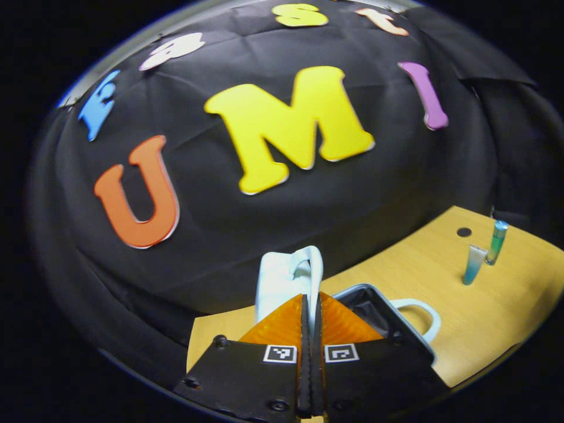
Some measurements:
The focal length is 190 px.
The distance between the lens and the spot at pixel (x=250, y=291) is 21.7 in.
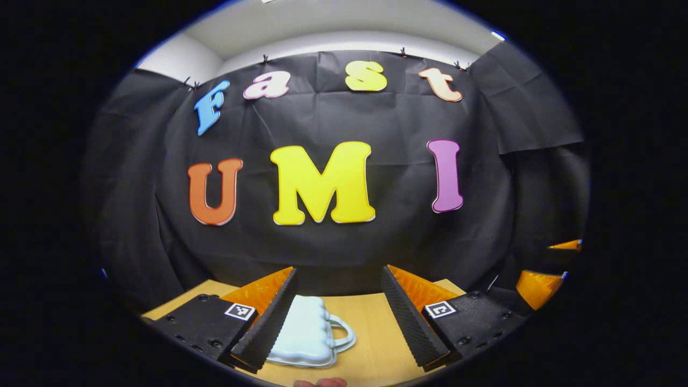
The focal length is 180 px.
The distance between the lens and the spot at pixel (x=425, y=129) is 23.2 in.
